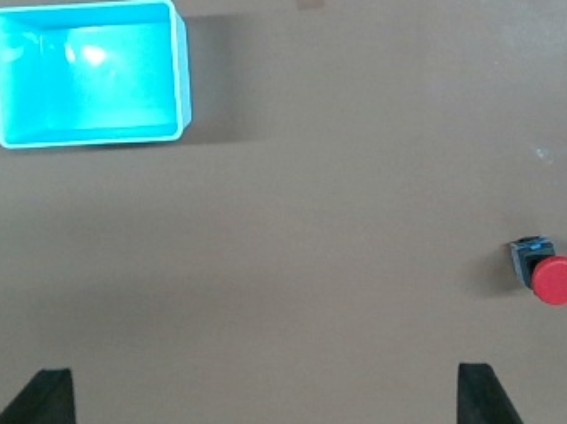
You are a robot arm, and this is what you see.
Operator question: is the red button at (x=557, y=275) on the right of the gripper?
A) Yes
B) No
A
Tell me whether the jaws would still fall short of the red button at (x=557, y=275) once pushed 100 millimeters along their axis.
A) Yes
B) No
A
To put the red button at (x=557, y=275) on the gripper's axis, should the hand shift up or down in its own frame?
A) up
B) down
B
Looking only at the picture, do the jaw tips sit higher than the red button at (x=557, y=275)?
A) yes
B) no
B
